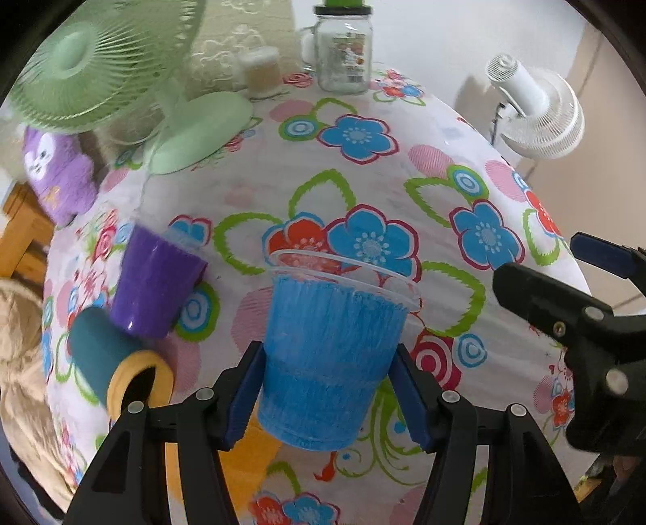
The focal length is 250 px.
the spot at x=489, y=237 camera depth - 19.0 centimetres
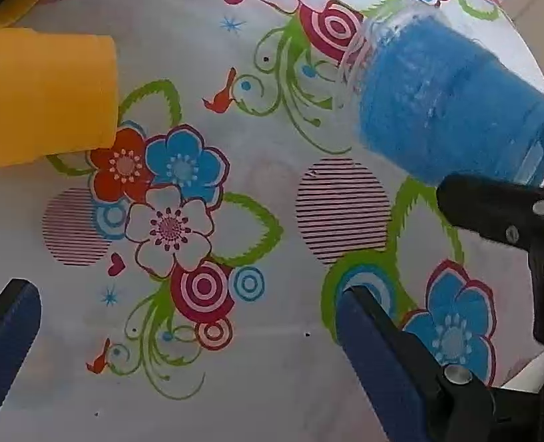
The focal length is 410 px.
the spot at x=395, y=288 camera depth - 21.7 centimetres
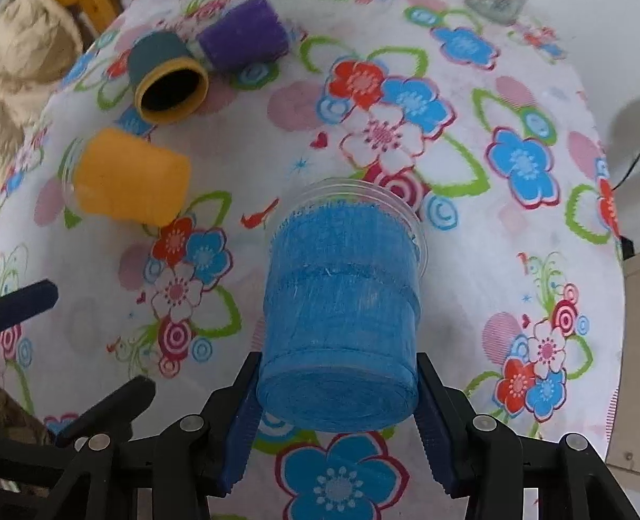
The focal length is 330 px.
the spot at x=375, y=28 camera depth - 29.6 centimetres
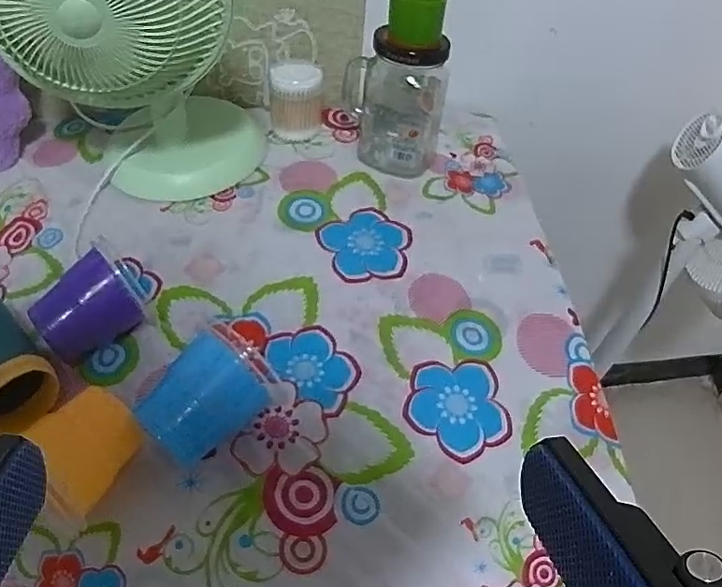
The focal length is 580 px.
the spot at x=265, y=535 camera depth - 33.8 centimetres
